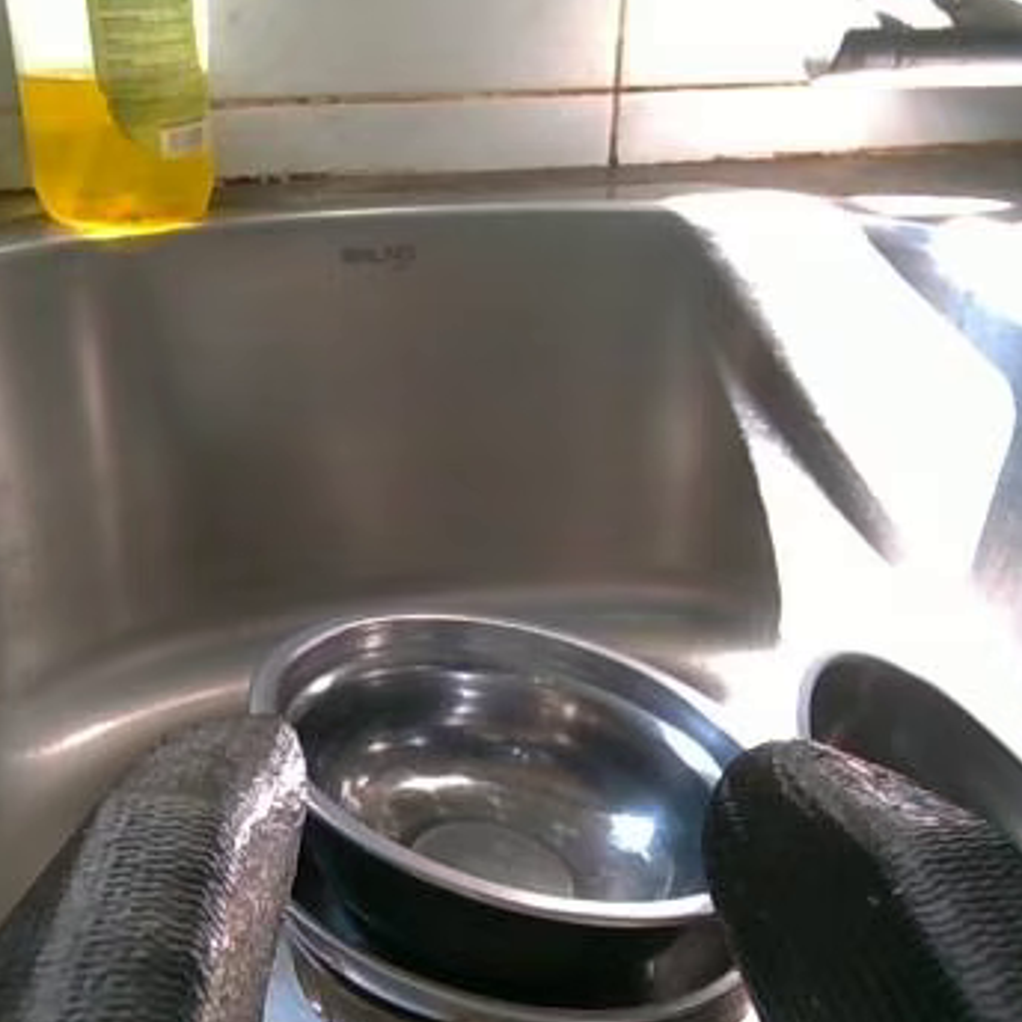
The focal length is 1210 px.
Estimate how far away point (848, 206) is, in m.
0.492
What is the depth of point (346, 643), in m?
0.397
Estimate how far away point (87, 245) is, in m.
0.452
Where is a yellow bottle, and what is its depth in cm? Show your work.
Position in the image: (108, 22)
Opposite edges: (22, 90), (206, 81)
Size in pixels = sqrt((206 - 22)^2 + (90 - 81)^2) = 184 px
True size ≈ 6.7 cm
Distance = focal length * true size / size in pixels = 1210 * 6.7 / 184 = 44.1 cm
